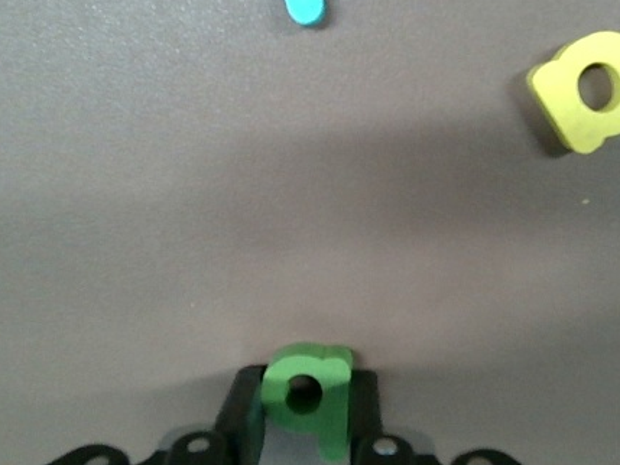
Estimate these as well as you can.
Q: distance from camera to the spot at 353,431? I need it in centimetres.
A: 12.9 centimetres
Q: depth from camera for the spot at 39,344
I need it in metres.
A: 0.166 metres
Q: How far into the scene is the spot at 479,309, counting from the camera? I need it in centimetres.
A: 14.8 centimetres
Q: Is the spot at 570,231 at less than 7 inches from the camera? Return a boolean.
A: true
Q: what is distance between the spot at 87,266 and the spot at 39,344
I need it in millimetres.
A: 29 millimetres
